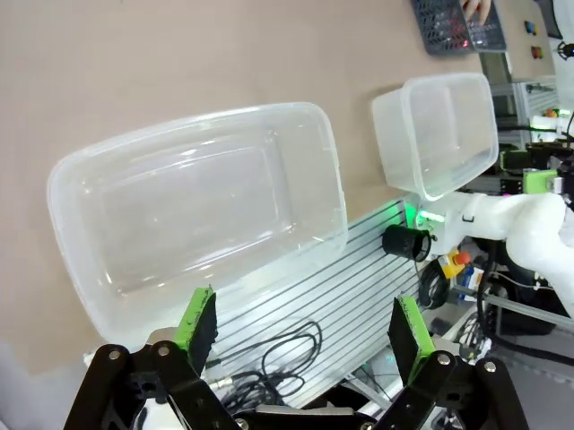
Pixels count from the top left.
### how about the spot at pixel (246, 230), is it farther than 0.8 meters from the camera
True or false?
False.

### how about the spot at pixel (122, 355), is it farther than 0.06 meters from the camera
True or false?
True.

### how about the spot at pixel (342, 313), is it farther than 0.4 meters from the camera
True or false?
True.

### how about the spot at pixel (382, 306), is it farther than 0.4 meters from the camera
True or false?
True.

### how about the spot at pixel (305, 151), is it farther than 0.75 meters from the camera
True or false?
False.

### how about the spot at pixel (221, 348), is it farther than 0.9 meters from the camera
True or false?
False.

